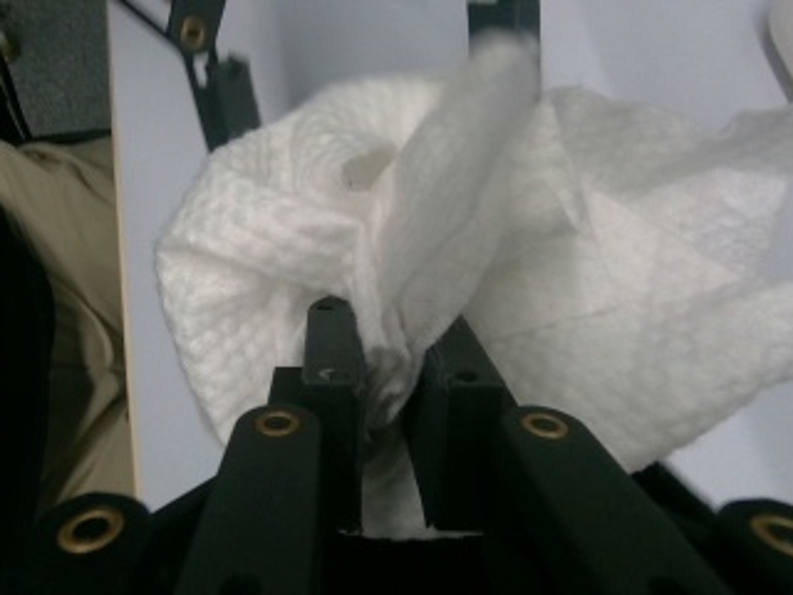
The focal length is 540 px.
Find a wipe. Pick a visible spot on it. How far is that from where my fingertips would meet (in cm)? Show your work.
Where the fingertips would meet: pixel (367, 329), depth ≈ 11.2 cm
Wipe: pixel (296, 249), depth ≈ 10.3 cm
Ahead = object depth - fingertip depth = 10.3 - 11.2 = -0.9 cm
Right of the fingertips ≈ -1.4 cm
Down from the fingertips ≈ -1.6 cm
Straight-line distance = √(ahead² + right² + down²) = √((-0.9)² + (-1.4)² + (-1.6)²) = 2.3 cm
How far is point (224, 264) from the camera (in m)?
0.109
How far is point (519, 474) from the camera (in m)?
0.063
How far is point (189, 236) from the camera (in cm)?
10.7
